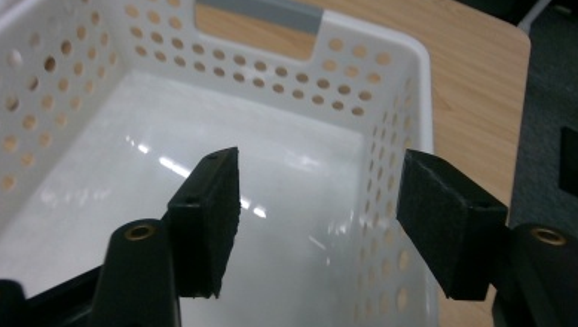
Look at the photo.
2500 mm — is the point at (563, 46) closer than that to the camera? Yes
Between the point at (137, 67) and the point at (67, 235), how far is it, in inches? Around 5 in
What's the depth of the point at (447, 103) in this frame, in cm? Around 29 cm
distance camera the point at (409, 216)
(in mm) Around 96 mm
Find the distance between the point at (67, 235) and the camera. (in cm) Around 18 cm
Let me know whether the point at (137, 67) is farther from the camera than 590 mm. No
